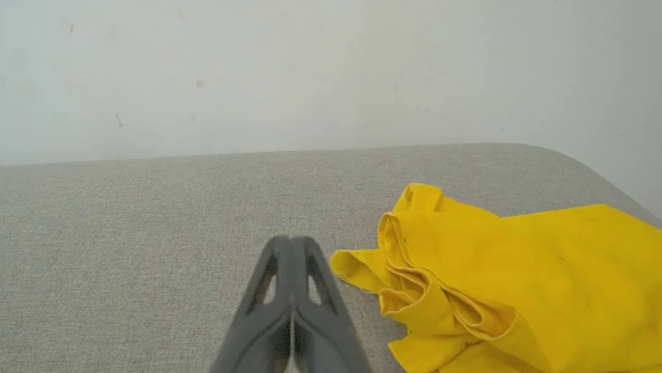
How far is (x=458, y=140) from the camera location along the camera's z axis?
0.65 meters

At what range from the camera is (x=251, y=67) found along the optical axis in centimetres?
57.6

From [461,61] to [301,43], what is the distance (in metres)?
0.22

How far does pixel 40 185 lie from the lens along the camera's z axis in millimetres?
398

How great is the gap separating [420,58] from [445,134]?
12.2 centimetres

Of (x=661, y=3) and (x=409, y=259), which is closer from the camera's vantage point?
(x=409, y=259)

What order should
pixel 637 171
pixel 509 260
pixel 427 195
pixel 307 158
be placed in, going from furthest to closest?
pixel 637 171
pixel 307 158
pixel 427 195
pixel 509 260

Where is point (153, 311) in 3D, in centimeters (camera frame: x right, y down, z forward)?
(-10.8, 7.6, 25.1)

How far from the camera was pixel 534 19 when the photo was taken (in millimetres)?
578

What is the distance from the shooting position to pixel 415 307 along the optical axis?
212 millimetres

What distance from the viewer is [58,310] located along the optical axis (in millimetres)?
248

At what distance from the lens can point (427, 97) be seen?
61.9cm

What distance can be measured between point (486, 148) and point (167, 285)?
374 millimetres

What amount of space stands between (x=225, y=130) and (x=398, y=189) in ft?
1.06

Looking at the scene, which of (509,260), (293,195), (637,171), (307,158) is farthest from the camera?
(637,171)

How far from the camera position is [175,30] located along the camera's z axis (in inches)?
21.34

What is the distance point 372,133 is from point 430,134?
8.5 centimetres

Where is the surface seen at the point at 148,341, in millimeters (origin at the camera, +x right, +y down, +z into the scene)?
(-103, 87, 232)

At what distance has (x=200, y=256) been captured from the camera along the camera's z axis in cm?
29.6

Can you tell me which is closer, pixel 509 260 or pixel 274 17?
pixel 509 260

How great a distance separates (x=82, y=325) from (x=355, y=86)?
460 millimetres

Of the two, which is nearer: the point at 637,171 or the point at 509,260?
the point at 509,260

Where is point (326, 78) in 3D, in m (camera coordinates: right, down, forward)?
(-0.008, -0.149, 0.593)
